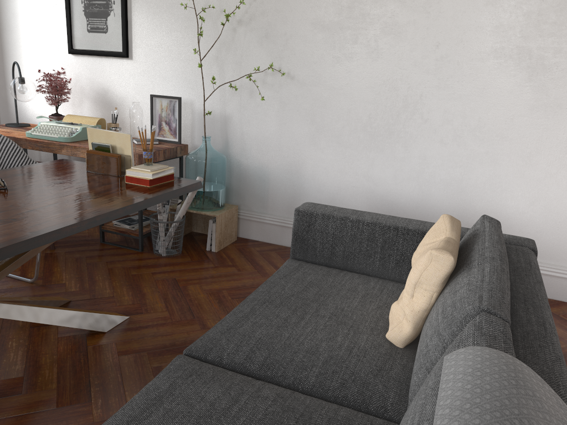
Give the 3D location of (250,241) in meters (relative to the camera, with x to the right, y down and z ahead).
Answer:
(-0.28, 0.15, 4.07)

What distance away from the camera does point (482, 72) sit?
319 centimetres

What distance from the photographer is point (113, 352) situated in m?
2.40

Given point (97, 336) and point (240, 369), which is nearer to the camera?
point (240, 369)

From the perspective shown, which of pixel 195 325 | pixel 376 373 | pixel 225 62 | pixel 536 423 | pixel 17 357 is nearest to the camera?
pixel 536 423

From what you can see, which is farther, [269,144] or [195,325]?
[269,144]

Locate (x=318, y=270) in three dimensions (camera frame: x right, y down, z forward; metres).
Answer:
(0.18, 0.25, 2.56)

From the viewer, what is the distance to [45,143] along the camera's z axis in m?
3.70

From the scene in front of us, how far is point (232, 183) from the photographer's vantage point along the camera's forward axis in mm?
4089

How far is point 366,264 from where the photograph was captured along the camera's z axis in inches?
104

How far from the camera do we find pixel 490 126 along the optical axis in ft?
10.7

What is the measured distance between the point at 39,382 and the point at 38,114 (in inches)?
131

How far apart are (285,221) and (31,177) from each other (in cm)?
196

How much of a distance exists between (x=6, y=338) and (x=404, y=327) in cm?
194

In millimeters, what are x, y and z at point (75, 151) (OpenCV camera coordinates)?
(-1529, -525, 3610)

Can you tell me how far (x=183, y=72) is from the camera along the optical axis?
13.1 feet

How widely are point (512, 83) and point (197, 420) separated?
2837mm

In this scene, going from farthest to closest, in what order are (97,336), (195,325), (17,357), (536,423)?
(195,325)
(97,336)
(17,357)
(536,423)

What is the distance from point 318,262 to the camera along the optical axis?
2.75 meters

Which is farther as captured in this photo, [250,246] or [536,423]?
[250,246]

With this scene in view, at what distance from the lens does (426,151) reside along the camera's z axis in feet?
11.3

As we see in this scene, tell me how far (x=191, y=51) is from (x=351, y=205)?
1770 mm

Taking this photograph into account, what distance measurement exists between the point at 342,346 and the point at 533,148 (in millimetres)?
2153
